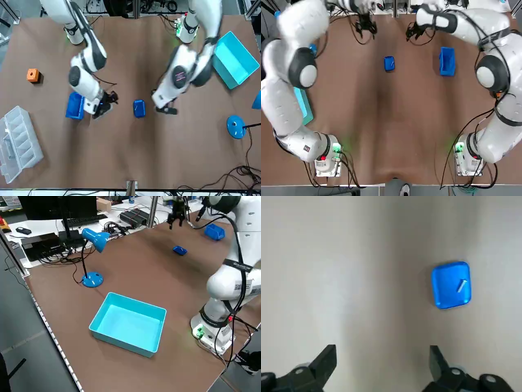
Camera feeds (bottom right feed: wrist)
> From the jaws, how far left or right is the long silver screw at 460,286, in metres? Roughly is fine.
0.16 m right, roughly.
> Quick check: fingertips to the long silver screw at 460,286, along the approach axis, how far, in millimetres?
220 mm in the pointing direction.
